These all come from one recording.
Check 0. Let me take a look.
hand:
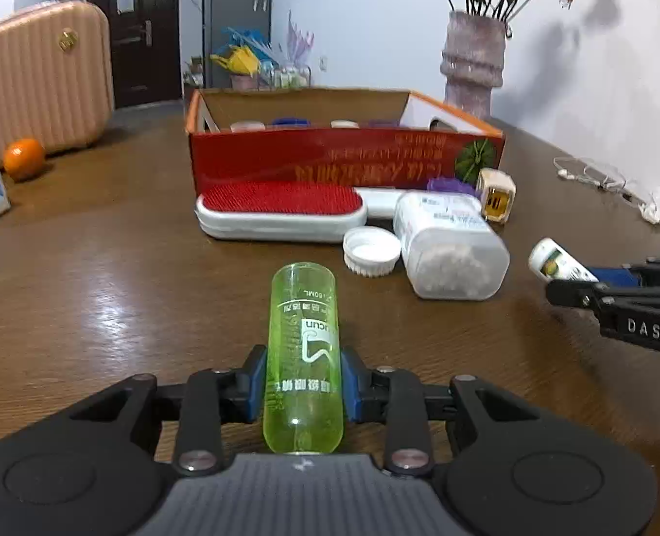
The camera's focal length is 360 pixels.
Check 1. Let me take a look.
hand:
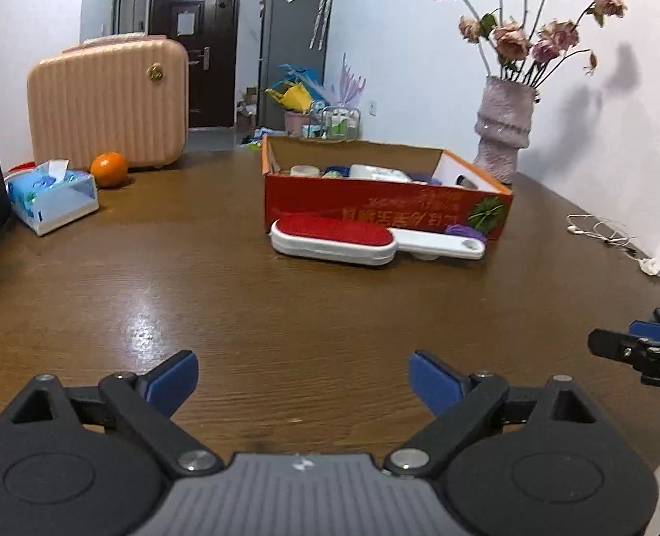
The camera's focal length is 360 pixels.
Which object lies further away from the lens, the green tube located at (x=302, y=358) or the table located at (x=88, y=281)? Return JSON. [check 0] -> {"result": "table"}
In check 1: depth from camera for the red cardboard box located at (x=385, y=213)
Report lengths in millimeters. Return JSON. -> {"result_mm": 424}
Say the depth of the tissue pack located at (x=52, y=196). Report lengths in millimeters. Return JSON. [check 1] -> {"result_mm": 355}
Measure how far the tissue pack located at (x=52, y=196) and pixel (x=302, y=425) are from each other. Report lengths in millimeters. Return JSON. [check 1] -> {"result_mm": 410}
